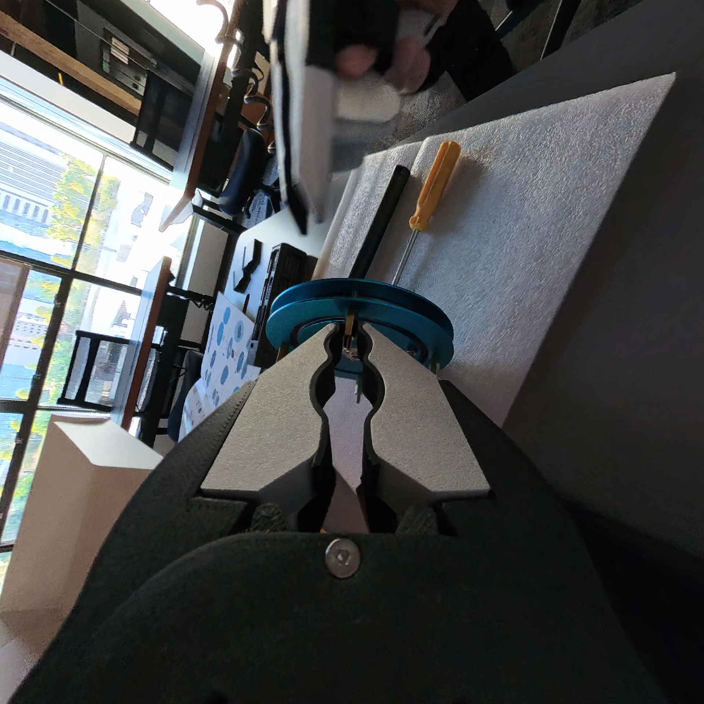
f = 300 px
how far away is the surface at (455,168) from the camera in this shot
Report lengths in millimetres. 243 millimetres
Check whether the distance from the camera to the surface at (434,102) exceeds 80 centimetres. yes
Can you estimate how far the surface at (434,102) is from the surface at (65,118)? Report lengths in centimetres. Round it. 298 centimetres
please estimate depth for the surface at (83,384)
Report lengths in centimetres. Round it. 172 centimetres
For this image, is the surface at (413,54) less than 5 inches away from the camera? no
